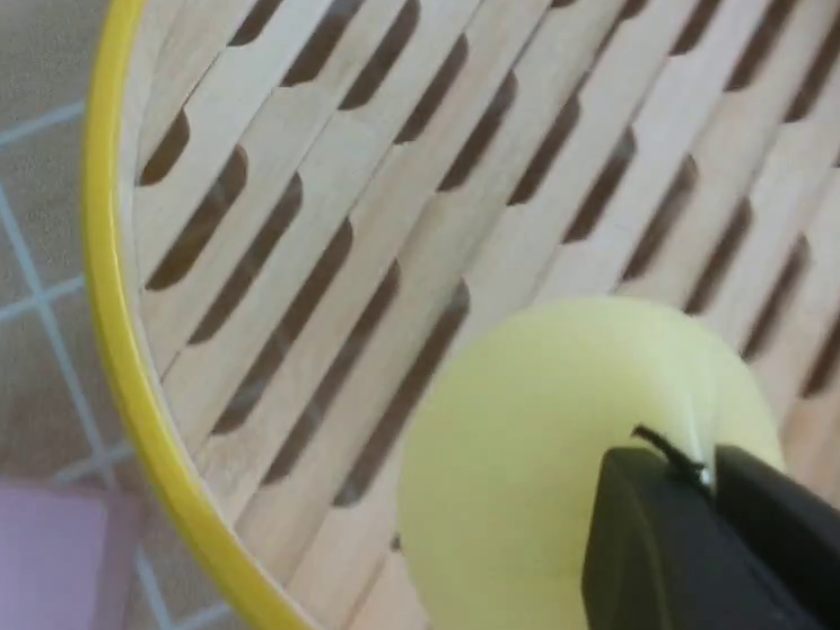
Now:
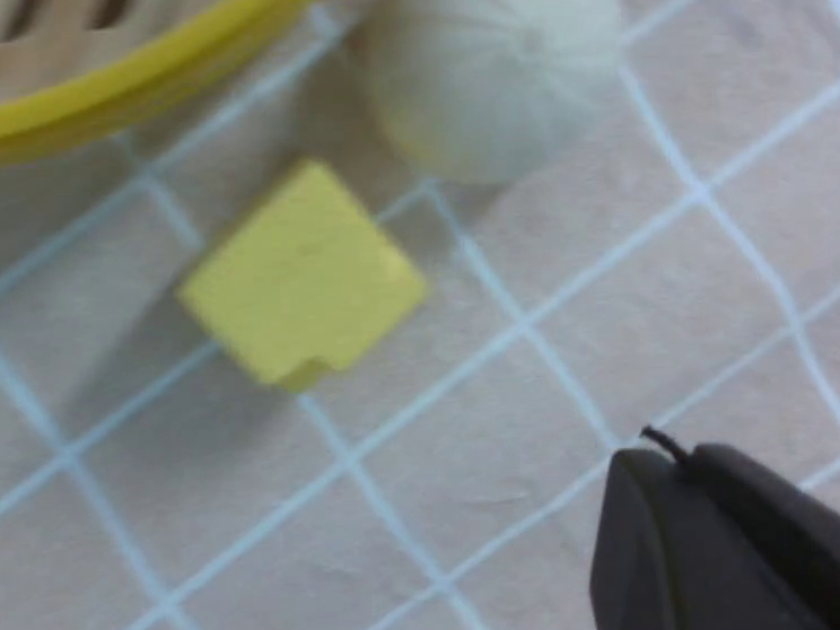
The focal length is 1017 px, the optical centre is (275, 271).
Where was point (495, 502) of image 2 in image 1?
out of view
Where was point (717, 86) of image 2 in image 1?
out of view
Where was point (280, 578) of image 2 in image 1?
out of view
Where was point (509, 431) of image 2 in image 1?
out of view
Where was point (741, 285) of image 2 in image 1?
out of view
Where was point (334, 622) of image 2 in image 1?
out of view
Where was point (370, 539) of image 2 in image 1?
out of view
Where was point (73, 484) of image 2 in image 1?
out of view
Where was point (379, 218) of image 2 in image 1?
out of view
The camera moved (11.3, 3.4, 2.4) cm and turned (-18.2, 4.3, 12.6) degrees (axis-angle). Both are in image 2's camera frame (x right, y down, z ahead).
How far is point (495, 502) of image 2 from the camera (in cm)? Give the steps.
In image 1: out of view, so can't triangulate
Depth by eye ~ 23.6 cm
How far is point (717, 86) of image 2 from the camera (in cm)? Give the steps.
In image 1: out of view, so can't triangulate
Depth by eye ~ 23.5 cm
